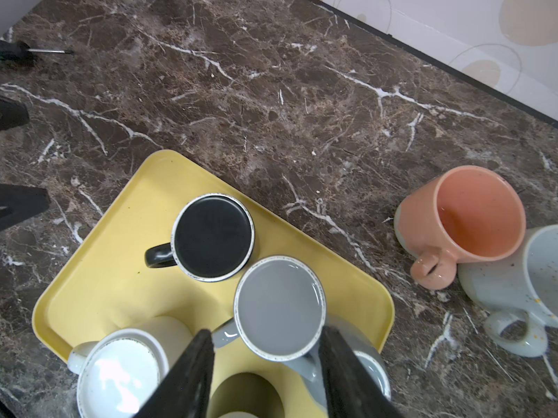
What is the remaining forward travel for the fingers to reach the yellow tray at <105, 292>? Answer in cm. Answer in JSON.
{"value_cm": 16.2}
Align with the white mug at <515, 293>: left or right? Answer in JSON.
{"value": "right"}
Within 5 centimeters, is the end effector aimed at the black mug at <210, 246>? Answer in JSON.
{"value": false}
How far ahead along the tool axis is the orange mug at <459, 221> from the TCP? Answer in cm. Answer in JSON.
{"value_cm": 19.5}
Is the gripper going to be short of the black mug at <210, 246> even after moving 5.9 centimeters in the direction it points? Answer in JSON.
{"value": true}
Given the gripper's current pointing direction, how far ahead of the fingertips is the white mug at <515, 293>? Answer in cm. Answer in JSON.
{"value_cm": 10.2}
